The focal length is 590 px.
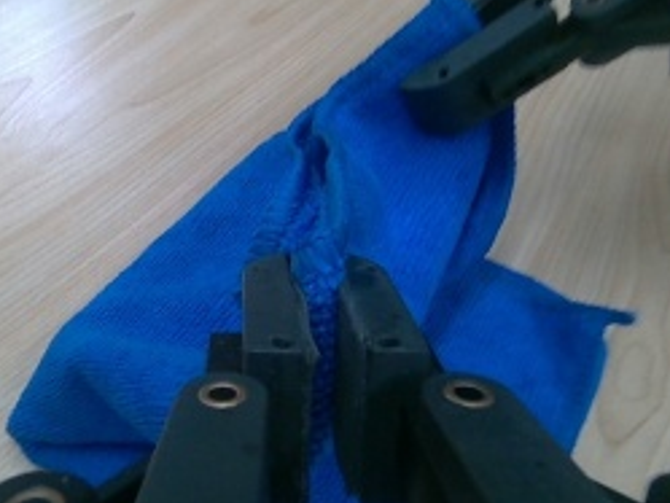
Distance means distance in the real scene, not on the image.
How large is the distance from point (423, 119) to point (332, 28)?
18.3 cm

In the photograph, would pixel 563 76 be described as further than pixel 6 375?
Yes

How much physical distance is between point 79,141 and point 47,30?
0.085 m

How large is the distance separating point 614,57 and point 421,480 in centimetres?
12.5

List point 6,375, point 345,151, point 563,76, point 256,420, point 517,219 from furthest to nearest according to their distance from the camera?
point 563,76
point 517,219
point 6,375
point 345,151
point 256,420

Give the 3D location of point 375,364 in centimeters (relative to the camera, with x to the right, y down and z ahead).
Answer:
(0.5, 1.5, 7.7)

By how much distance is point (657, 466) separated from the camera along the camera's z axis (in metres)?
0.201

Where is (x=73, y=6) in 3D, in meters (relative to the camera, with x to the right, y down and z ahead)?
(-0.139, -0.131, 0.297)

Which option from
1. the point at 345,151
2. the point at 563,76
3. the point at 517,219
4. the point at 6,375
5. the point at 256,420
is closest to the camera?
the point at 256,420

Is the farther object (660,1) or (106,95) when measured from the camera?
(106,95)

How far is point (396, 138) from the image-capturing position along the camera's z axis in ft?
0.539

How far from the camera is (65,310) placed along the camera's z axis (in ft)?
0.627

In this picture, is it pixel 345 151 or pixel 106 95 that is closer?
pixel 345 151

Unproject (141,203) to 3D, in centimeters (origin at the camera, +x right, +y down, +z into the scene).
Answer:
(-7.7, -1.9, 22.6)

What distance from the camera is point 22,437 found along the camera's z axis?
15.8 cm

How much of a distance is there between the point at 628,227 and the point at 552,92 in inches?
3.47

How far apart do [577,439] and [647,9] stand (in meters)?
0.128

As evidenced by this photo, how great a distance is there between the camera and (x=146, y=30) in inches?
11.57

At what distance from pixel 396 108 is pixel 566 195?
13.9 cm

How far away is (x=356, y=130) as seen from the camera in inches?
6.19

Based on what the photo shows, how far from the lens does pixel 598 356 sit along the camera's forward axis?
0.710 ft

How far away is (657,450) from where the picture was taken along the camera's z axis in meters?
0.205

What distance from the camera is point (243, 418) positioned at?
64 millimetres
